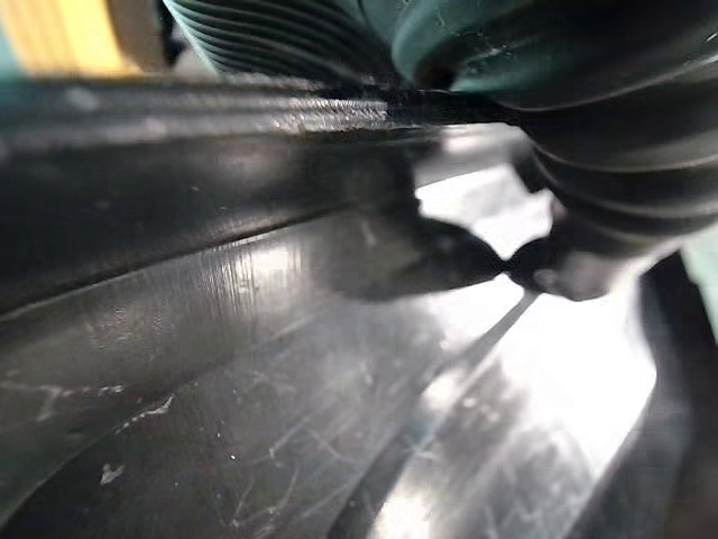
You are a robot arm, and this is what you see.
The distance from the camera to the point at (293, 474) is 7.5 cm.
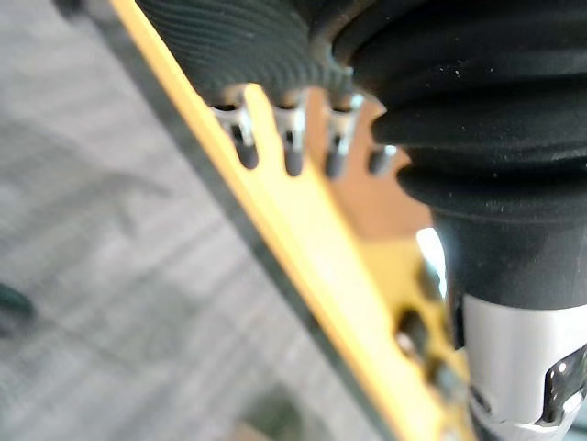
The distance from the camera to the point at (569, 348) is 8.0 cm.
